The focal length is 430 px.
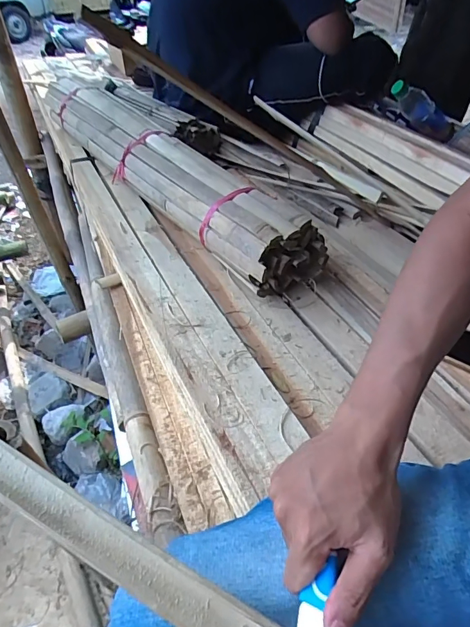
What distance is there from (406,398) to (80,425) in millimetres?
1227

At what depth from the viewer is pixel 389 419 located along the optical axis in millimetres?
305

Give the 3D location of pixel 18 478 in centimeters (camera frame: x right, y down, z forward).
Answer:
(-15.8, 12.0, 31.1)

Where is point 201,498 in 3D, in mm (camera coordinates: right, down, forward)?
(-40, 226, 521)

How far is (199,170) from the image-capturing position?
0.768m

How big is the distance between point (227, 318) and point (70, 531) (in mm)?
384

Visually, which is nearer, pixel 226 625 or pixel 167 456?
pixel 226 625

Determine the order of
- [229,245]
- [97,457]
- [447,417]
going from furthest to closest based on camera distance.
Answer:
1. [97,457]
2. [229,245]
3. [447,417]

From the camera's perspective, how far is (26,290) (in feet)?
6.749

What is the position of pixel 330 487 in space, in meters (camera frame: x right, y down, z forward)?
(0.063, 0.114, 0.281)

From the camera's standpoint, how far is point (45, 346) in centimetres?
170.4

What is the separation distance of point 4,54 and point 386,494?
186.5 centimetres

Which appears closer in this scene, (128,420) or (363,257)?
(128,420)

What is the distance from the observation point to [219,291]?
0.695 metres

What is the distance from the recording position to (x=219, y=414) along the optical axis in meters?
0.500

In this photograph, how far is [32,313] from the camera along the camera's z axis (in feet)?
6.155

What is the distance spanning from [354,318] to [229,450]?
308 mm

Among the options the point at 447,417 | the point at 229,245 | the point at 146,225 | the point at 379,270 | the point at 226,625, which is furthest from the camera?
the point at 146,225

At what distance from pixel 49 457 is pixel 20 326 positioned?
0.683m

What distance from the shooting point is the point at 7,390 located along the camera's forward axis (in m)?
1.603

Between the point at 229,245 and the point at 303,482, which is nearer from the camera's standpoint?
the point at 303,482

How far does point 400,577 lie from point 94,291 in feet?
2.869

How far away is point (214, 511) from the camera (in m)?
0.500
